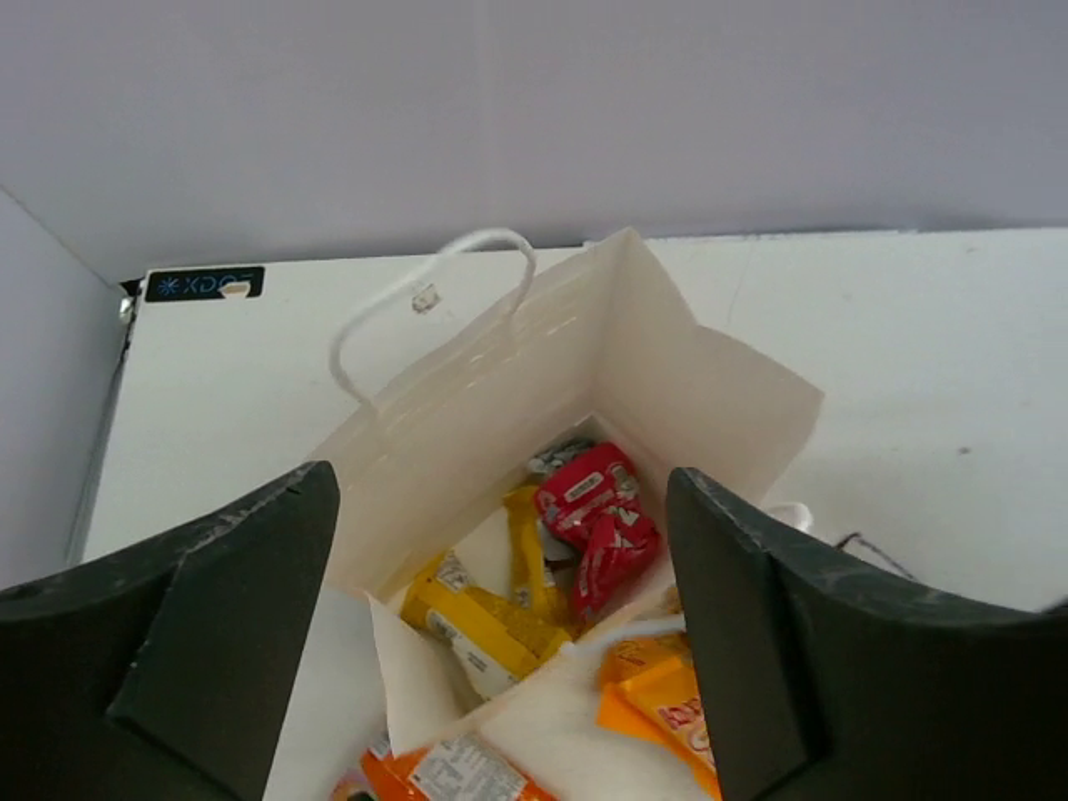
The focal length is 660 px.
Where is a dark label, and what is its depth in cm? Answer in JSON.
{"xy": [221, 282], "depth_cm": 61.6}
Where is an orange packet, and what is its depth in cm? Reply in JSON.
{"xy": [461, 768], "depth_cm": 41.8}
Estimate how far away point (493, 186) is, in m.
0.55
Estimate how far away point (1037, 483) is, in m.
0.51
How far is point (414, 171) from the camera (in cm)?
53.3
